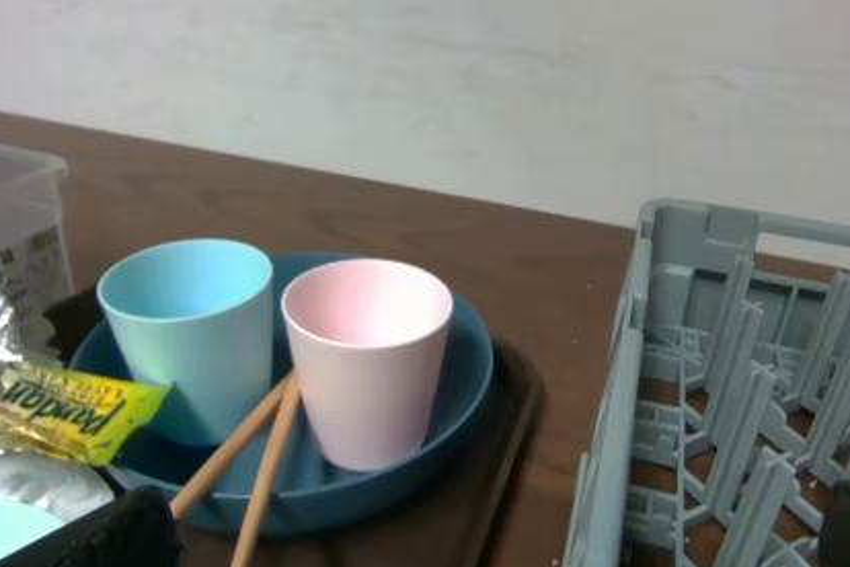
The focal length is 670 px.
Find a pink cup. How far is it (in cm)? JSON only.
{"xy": [368, 305], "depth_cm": 32.7}
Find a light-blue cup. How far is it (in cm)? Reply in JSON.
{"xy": [185, 294], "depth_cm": 33.2}
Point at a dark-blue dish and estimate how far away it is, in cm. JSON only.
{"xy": [327, 496], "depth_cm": 26.6}
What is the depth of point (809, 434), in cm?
34.5
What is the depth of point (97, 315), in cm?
42.3
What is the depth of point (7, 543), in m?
0.23
